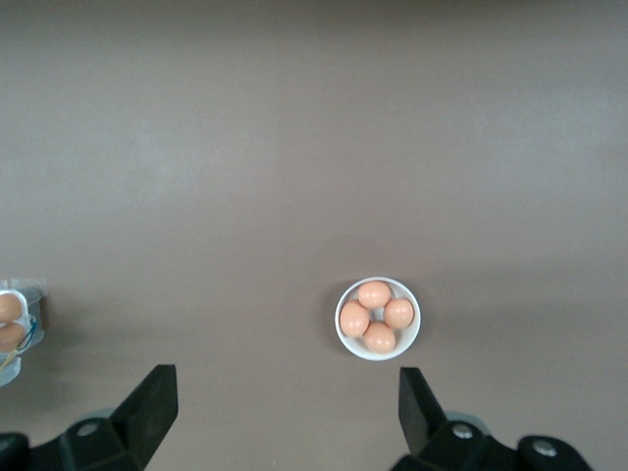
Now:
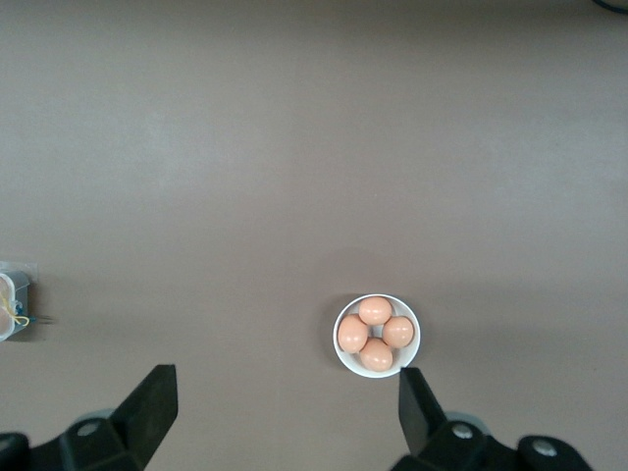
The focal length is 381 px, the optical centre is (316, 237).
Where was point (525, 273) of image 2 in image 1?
[520, 245]
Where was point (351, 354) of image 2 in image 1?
[355, 339]
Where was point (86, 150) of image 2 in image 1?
[82, 165]
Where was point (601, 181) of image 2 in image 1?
[587, 147]
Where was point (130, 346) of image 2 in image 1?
[141, 350]
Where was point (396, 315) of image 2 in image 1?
[396, 297]
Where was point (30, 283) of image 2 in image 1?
[42, 297]
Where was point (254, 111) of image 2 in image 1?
[239, 111]
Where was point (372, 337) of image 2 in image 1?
[373, 320]
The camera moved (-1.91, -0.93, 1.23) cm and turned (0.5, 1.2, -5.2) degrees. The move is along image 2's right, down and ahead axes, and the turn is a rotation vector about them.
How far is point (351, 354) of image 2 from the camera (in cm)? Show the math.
Same point in image 1: (355, 339)
Lens distortion: small
With the camera's turn undone = (355, 339) rotated by (-0.5, -1.2, 5.2) degrees = (337, 345)
Disparity in x = 337 - 351 = -14 px
Pixels from centre = 337 - 316 = 21 px
Depth = (focal length · move right - pixels from centre · move ahead) / disparity = (381 · (-1.91) - 21 · 1.23) / (-14) = (-727.71 - 25.83) / (-14) = -753.54 / (-14) = 53.8 cm
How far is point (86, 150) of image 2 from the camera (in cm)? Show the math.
Same point in image 1: (82, 165)
Lens distortion: small
With the camera's turn undone = (82, 165) rotated by (-0.5, -1.2, 5.2) degrees = (79, 146)
Disparity in x = 79 - 86 = -7 px, too small to triangulate
Depth ≈ 55.1 cm
